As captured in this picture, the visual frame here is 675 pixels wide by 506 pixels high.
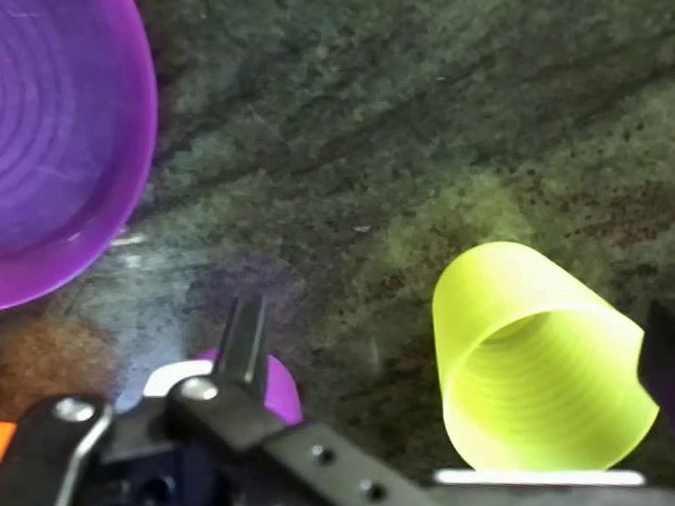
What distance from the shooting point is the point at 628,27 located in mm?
278

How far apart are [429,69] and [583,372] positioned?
0.450ft

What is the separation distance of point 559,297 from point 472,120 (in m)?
0.088

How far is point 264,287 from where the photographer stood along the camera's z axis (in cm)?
31.5

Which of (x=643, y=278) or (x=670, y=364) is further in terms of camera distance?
(x=643, y=278)

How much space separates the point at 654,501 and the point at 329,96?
218 millimetres

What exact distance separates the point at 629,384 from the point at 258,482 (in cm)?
20.8

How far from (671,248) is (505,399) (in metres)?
0.106

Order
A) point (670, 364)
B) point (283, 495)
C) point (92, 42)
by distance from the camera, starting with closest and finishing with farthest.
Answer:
1. point (283, 495)
2. point (670, 364)
3. point (92, 42)

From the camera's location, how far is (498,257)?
0.294 meters

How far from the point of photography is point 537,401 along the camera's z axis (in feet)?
0.942

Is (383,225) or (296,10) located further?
(383,225)

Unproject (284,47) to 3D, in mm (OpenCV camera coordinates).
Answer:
(-21, -81, 275)

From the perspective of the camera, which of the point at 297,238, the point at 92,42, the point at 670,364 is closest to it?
the point at 670,364

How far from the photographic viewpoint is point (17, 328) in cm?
31.6

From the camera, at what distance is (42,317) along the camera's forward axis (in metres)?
0.315

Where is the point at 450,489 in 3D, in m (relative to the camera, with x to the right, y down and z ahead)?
(0.015, 0.031, 0.092)

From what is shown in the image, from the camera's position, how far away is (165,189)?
295 mm

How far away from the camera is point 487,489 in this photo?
95 millimetres

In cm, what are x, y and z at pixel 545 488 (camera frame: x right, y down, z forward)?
(2.8, 3.2, 9.5)

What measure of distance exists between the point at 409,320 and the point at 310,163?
0.089m

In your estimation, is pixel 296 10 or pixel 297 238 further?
pixel 297 238

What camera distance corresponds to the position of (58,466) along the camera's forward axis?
0.094 m
